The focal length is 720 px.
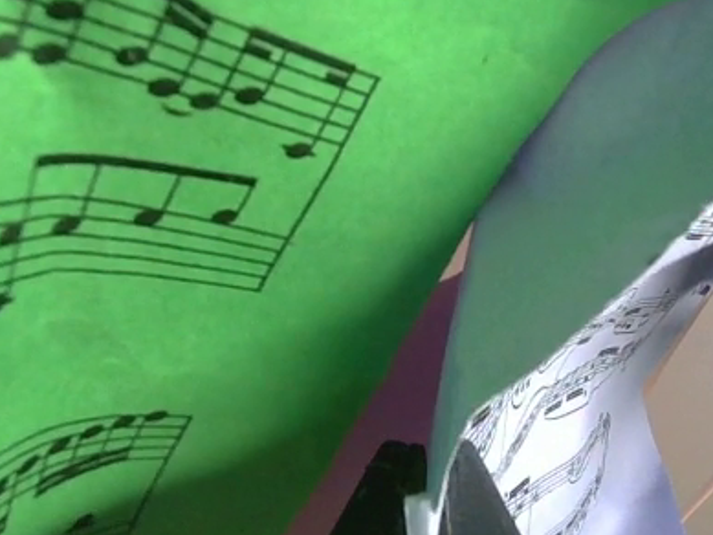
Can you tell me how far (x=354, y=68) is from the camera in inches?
2.43

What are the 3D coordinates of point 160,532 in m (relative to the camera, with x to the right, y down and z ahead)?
(-0.023, 0.032, 0.091)

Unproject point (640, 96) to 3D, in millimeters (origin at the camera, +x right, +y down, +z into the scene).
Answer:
(32, -19, 77)

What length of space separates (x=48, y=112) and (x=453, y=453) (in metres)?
0.052

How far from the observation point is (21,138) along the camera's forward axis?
0.193ft

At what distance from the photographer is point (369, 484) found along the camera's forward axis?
7.8 cm

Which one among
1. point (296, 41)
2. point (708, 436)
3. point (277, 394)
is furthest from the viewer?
point (708, 436)

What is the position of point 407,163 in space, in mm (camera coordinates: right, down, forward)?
(5, -11, 72)

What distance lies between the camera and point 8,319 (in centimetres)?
5.8

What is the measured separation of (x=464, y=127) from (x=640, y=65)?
0.87 inches

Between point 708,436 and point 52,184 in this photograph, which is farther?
point 708,436

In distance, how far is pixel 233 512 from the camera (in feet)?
0.322

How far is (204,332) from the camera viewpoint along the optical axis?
0.236 ft

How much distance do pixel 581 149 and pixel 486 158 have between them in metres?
0.011

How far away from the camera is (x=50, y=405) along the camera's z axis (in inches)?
2.58

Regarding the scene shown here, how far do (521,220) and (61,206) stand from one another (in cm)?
4.9

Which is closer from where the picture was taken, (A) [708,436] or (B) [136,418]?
(B) [136,418]

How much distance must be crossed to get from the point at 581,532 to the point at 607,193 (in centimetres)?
16.1

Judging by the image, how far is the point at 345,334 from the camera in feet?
0.283

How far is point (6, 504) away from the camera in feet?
0.224

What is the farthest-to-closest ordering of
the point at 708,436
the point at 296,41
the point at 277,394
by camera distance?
1. the point at 708,436
2. the point at 277,394
3. the point at 296,41

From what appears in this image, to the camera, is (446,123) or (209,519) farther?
(209,519)

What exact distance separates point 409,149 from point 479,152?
0.011 m
